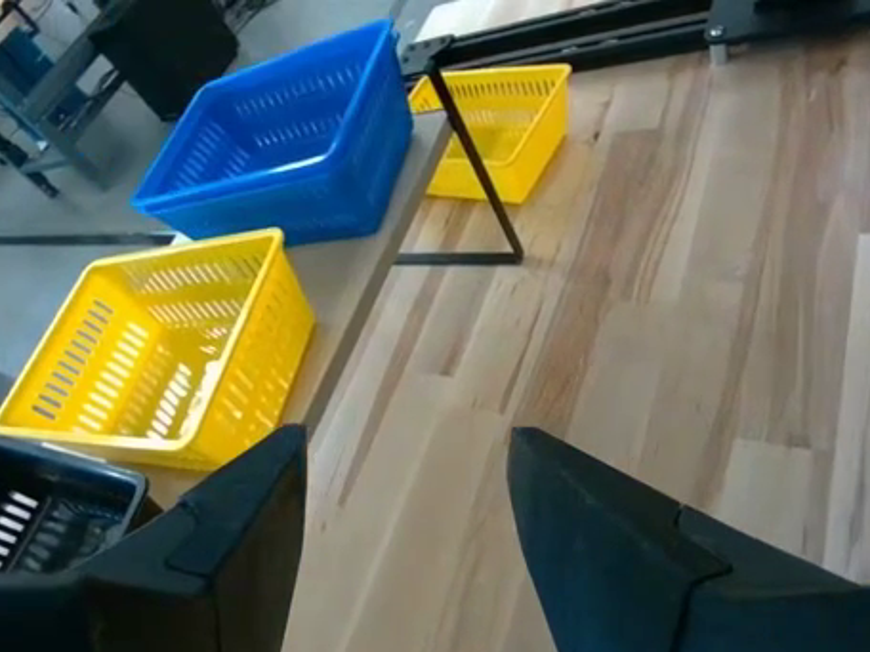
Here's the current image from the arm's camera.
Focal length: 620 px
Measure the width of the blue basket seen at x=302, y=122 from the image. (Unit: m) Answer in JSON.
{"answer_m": 0.169}
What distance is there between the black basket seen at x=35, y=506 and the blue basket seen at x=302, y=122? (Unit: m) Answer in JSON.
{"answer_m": 0.286}
